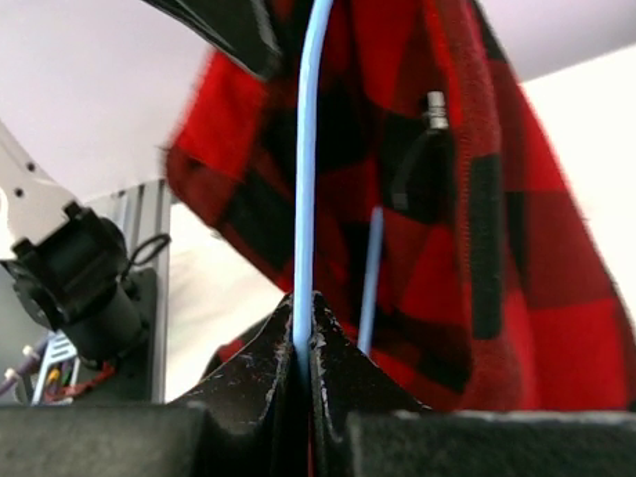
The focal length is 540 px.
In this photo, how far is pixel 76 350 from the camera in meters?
0.490

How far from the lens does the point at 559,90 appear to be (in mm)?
669

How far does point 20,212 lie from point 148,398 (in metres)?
0.182

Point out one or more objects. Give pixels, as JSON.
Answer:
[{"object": "light-blue hanger", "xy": [307, 161]}]

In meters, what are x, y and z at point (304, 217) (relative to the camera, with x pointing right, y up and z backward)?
(-0.003, 0.004, -0.113)

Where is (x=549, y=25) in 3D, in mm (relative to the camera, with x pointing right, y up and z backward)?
(320, 294, -741)

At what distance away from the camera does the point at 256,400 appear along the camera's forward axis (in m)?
0.081

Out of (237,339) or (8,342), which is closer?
(237,339)

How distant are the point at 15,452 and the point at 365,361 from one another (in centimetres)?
7.3

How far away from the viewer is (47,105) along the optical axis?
67.8 cm

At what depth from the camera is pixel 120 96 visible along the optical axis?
2.257 ft

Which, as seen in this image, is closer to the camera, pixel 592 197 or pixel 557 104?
pixel 592 197

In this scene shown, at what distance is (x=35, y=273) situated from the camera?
403 millimetres

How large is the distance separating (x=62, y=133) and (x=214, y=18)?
0.635 meters

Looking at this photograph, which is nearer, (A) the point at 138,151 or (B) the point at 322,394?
(B) the point at 322,394

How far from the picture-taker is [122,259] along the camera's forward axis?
456 millimetres

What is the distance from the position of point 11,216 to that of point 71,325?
0.368ft

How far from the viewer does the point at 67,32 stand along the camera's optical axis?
2.073 feet
